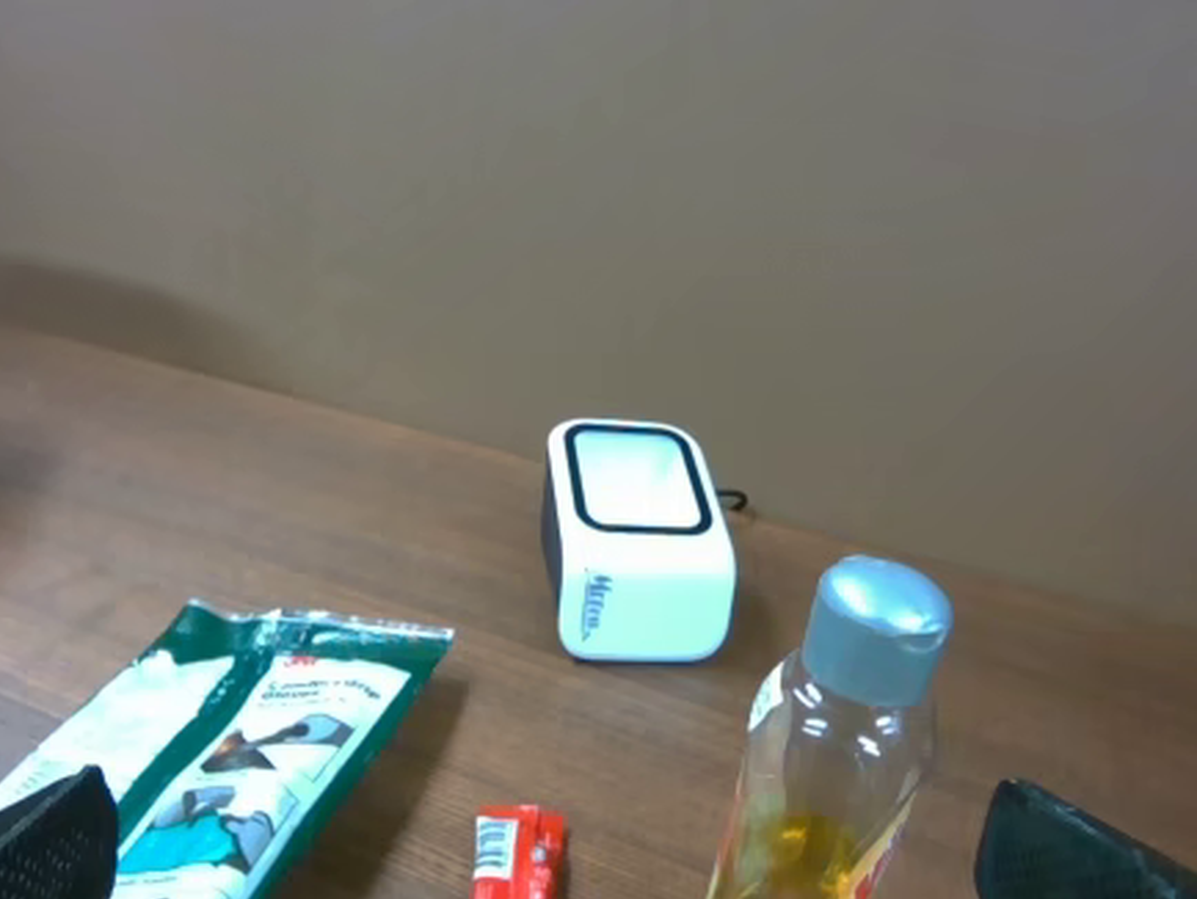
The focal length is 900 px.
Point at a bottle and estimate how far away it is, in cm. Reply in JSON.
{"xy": [842, 734], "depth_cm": 20.9}
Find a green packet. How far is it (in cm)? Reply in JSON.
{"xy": [235, 732], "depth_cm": 34.1}
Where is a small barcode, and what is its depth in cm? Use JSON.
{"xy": [497, 828], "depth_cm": 32.9}
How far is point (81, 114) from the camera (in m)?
0.736
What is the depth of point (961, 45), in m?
0.492
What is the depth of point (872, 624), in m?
0.200
